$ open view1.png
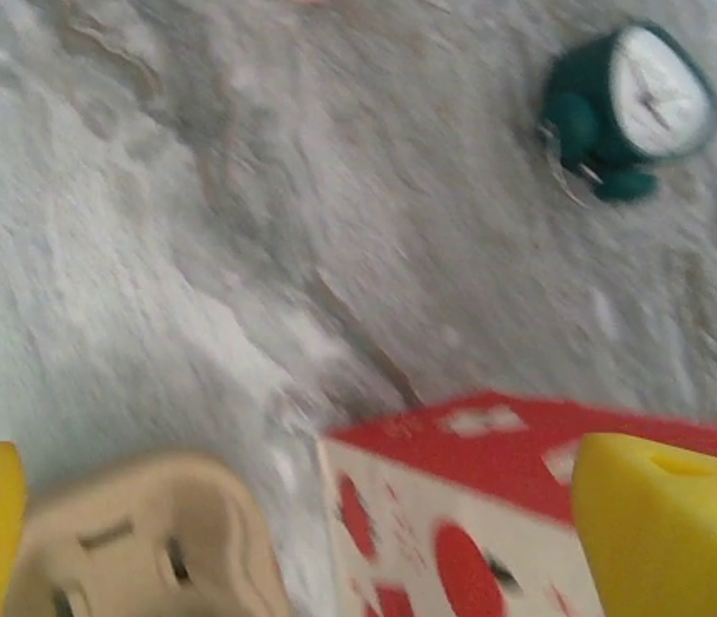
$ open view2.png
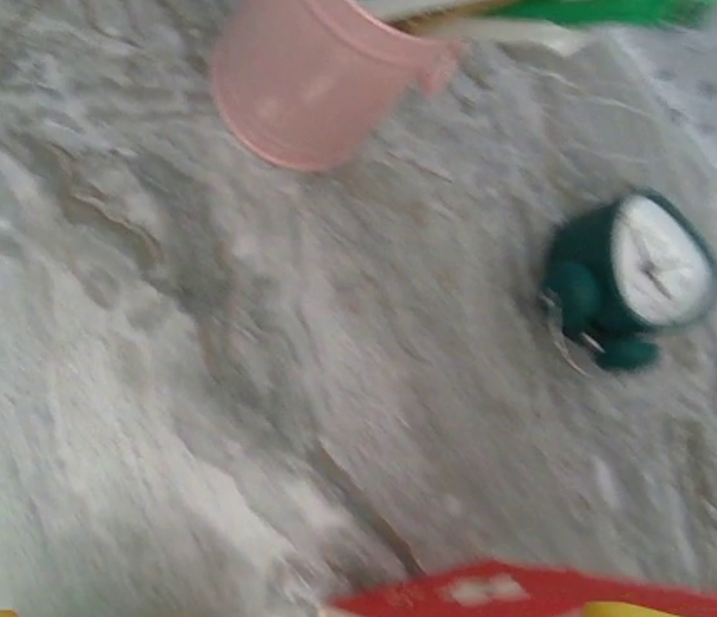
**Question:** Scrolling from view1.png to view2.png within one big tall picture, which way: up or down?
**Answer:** up

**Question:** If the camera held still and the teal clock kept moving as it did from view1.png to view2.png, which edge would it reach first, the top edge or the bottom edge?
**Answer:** the bottom edge

